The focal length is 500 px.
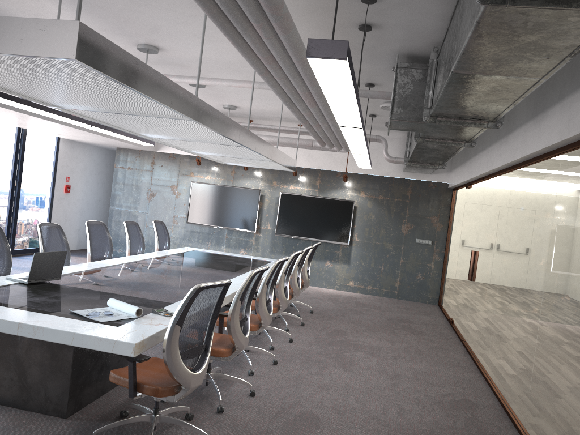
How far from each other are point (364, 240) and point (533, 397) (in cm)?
665

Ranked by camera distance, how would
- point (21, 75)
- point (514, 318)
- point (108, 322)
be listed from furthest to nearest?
point (514, 318)
point (108, 322)
point (21, 75)

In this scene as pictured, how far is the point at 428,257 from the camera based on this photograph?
34.3 ft

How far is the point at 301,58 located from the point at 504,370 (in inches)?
144

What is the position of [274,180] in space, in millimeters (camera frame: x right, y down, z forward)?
(-342, -815, 11035)

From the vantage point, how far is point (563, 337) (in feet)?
12.0

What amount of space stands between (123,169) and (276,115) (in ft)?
14.0

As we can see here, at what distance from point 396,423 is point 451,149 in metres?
3.79

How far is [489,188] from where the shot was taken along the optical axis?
22.6ft

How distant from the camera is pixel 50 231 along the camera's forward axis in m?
5.65

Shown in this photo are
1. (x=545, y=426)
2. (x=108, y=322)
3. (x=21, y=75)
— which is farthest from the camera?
(x=545, y=426)

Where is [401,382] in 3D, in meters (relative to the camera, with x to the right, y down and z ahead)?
(1.17, 1.72, 5.24)

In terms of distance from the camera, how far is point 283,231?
10.9 meters

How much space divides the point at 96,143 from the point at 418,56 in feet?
27.6

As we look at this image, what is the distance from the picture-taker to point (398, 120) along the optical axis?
5.08m

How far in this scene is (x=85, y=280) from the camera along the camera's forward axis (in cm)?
479

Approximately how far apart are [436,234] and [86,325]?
8.36 meters

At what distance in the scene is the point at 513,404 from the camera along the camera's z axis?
4.62 meters

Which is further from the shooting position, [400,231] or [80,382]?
[400,231]

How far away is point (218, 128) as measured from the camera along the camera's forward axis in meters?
4.70

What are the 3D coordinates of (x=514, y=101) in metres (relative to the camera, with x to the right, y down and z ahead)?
(1.69, -0.87, 3.77)

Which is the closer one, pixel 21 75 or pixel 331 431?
pixel 21 75

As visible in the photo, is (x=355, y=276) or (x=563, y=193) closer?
(x=563, y=193)
